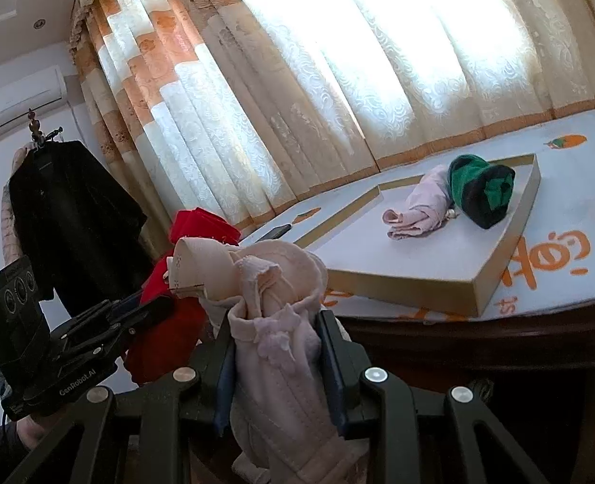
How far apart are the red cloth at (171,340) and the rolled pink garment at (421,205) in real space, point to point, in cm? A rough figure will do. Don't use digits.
Twenty-nine centimetres.

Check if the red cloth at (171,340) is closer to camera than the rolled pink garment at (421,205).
Yes.

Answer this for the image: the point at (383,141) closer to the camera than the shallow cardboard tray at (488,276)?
No.

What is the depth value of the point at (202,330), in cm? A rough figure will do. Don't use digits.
Twenty-one centimetres.

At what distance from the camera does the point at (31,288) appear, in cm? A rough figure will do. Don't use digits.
Fifteen centimetres.

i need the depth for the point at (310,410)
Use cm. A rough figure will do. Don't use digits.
Nine centimetres.

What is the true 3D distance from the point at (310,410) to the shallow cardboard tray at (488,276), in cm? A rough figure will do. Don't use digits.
Fifteen centimetres.

